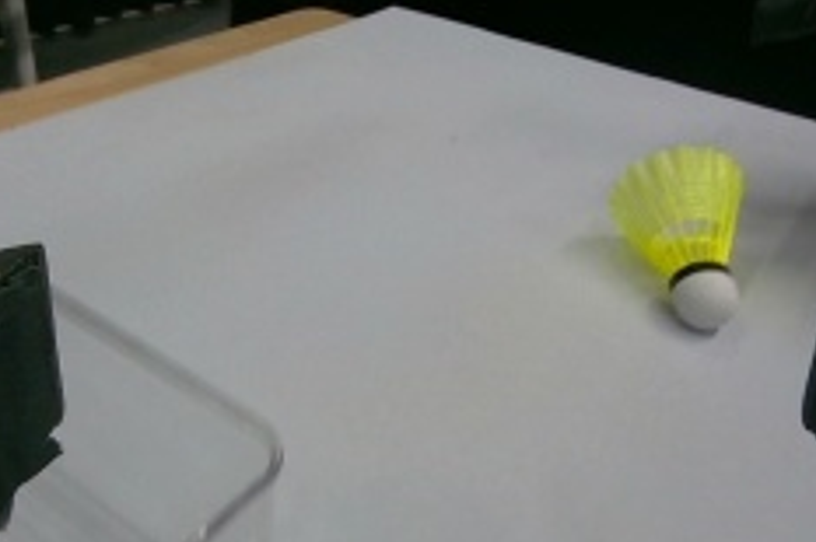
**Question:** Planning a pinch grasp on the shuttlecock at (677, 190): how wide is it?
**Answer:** about 49 mm

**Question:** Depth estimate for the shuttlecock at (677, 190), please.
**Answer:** about 351 mm

